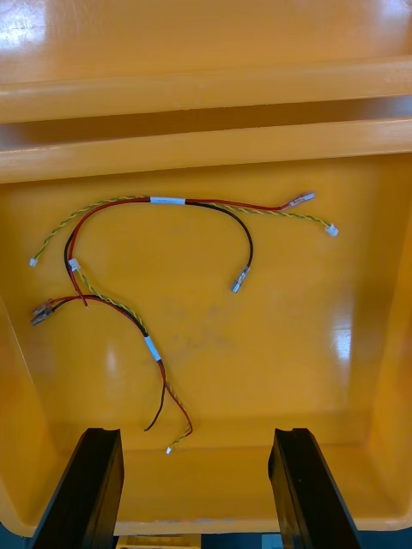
[request] Camera distance of point (x=195, y=386)? Roughly is fine.
[reply] roughly 12 inches
[request] For this image, is point (x=70, y=322) less than 20 inches away from the camera?
[reply] yes
[request] Could you work out the distance between point (x=70, y=322) and point (x=393, y=464)? Roughly is fine.
[reply] roughly 11 inches
[request] Which has the larger distance to the camera, point (x=386, y=97) or point (x=74, y=435)?
[reply] point (x=74, y=435)
[request] What depth would a depth sensor at the camera report for point (x=198, y=533)? Roughly is fine.
[reply] roughly 11 inches
[request] What distance is point (x=33, y=476) from the camera at? Roughly is fine.
[reply] roughly 11 inches
[request] What depth does the camera see point (x=393, y=464) at? Roughly is fine.
[reply] roughly 11 inches
